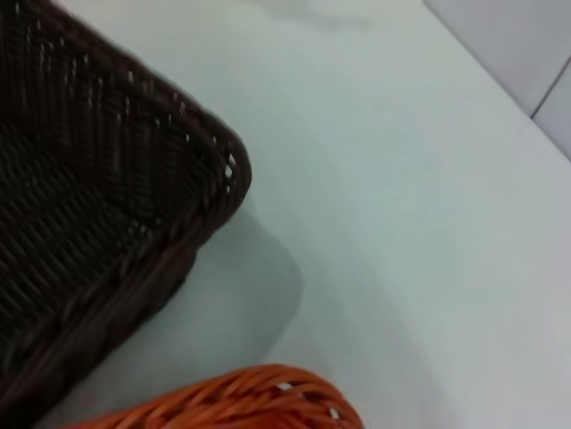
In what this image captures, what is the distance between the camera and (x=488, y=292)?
379 mm

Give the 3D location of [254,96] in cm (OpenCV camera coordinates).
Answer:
(-3.2, -10.2, 46.6)

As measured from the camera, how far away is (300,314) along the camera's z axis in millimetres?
347

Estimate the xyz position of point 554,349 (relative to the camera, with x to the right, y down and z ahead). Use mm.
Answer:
(173, 87, 358)

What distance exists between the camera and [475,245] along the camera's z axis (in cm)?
40.3

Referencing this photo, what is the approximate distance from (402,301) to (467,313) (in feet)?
0.15

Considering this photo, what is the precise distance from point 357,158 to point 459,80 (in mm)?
159

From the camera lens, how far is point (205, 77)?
470 millimetres

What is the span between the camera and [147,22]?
0.50m

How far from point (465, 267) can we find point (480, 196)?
7.4cm

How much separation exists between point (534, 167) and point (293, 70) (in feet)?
0.74

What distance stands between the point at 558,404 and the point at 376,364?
113 mm

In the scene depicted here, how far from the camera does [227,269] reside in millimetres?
359

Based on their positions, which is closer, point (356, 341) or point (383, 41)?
point (356, 341)

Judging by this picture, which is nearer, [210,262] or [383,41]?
[210,262]

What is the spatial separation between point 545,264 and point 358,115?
7.53 inches

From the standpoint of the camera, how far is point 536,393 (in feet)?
1.10

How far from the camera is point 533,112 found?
497mm

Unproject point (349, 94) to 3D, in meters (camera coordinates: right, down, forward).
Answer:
(0.052, -0.109, 0.485)

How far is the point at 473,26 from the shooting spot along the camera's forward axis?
0.53 meters
